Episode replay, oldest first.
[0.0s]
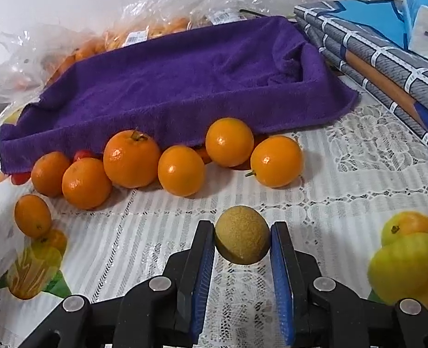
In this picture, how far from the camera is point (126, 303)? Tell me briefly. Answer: Roughly 6.8 centimeters.
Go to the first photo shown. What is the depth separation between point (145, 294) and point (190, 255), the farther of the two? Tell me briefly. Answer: My estimate is 2.1 centimeters.
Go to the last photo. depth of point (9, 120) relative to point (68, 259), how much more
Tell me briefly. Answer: Something like 22.2 centimeters.
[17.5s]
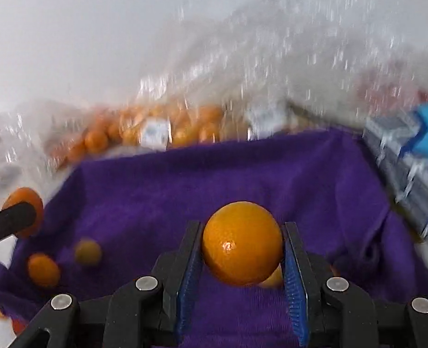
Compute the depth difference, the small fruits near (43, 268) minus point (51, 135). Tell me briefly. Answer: Something like -15.1 centimeters.
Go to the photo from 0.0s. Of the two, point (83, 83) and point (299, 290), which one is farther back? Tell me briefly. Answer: It would be point (83, 83).
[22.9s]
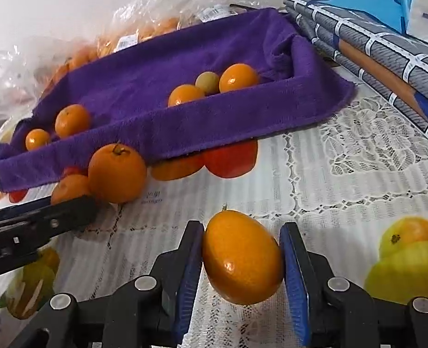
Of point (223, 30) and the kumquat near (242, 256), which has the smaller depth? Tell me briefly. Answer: It looks like the kumquat near (242, 256) is nearer.
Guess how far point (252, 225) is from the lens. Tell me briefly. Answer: Around 11.4 centimeters.
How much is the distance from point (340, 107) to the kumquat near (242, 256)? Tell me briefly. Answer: Around 15.2 centimeters, point to point.
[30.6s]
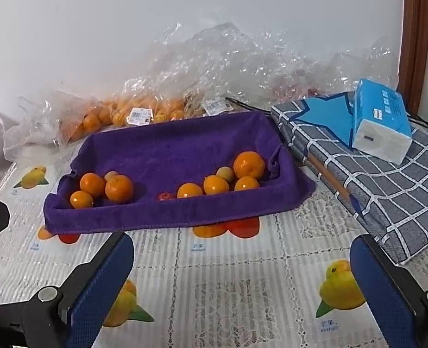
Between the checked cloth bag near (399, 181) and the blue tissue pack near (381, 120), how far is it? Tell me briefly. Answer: It comes to 9.1 centimeters.
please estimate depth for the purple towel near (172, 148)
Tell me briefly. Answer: Roughly 49.5 centimeters from the viewpoint.
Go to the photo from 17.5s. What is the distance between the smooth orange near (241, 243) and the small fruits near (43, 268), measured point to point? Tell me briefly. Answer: Looks like 21.6 centimeters.
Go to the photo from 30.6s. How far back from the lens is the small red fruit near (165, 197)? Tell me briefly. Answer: The depth is 37.5 centimeters.
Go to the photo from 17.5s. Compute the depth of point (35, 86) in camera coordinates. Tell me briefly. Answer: The camera is 52.4 centimeters from point (35, 86).
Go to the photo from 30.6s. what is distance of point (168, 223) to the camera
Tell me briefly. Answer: Approximately 35.3 centimeters.
